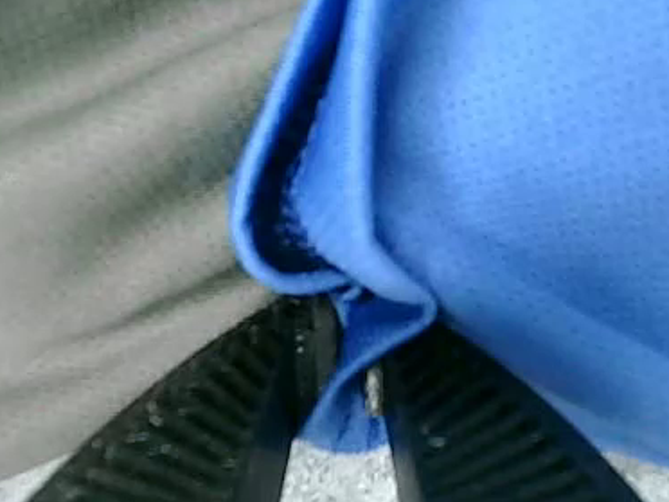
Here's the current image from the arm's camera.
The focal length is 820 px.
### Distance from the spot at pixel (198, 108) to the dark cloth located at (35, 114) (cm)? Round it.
Roughly 2 centimeters in a straight line.

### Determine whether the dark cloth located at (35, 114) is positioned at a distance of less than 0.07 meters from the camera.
no

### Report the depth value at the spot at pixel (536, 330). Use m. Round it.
Roughly 0.12 meters from the viewpoint.

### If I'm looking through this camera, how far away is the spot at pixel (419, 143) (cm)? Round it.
11 centimeters.

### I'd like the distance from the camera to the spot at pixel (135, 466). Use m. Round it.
Looks like 0.09 meters.

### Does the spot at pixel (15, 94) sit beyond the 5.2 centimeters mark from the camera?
yes

